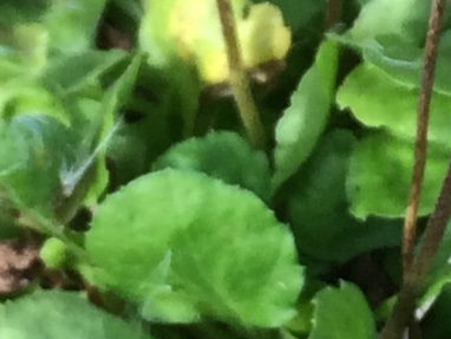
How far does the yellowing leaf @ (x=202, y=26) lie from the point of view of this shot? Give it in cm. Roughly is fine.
Roughly 14 centimeters
